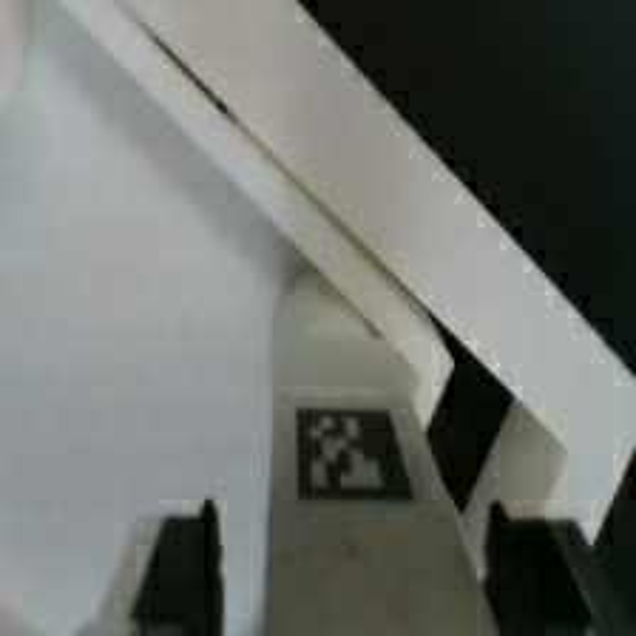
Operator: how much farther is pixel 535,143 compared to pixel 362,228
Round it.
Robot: 1 inch
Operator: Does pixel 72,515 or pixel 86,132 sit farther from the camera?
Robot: pixel 72,515
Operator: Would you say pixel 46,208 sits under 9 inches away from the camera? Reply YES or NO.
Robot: YES
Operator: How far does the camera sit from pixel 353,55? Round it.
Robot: 5 inches
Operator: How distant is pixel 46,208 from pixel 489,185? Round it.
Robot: 5 inches
